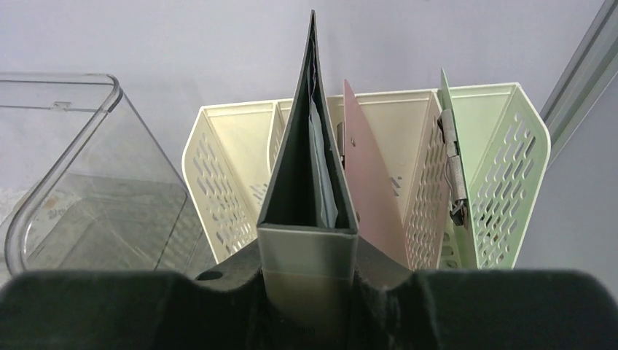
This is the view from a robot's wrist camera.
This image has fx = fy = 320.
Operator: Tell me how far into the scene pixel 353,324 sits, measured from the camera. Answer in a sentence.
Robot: By my estimate, pixel 353,324 is 7.1 cm from the camera.
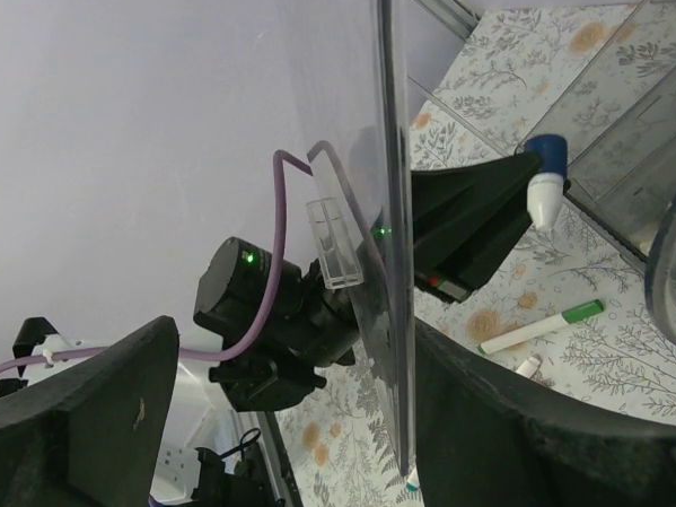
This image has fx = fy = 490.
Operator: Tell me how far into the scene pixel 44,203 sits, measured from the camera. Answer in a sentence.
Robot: By my estimate, pixel 44,203 is 72.1 cm from the camera.
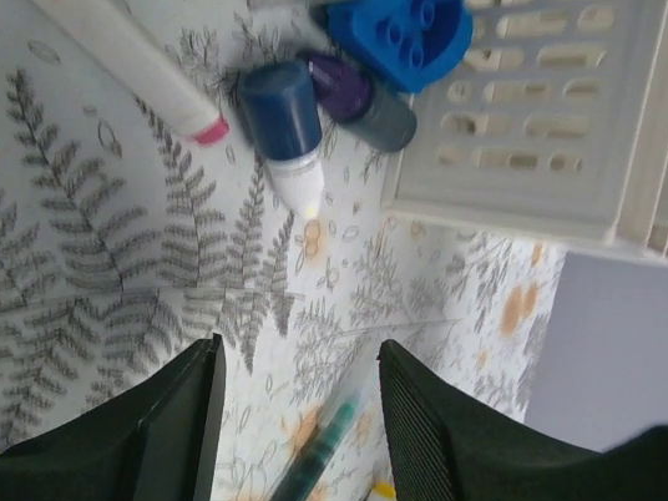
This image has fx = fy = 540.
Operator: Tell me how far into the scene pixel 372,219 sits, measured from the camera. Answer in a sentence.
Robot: By my estimate, pixel 372,219 is 22.8 cm from the camera.
